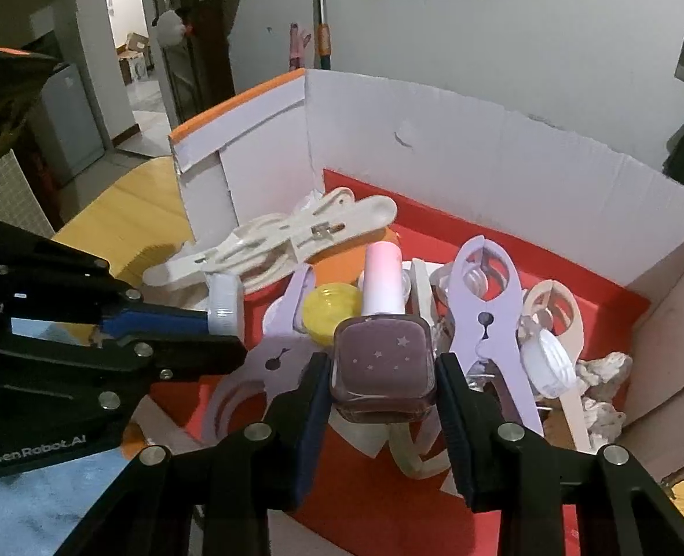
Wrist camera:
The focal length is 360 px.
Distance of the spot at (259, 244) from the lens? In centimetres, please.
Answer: 19.4 centimetres.
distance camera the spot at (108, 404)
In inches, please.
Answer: 3.2 inches.
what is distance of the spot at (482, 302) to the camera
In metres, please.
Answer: 0.155 metres.
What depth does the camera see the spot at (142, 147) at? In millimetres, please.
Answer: 2116 millimetres.
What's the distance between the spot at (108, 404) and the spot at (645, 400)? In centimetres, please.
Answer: 23.5 centimetres.
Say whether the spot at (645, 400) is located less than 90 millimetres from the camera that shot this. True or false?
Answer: False.
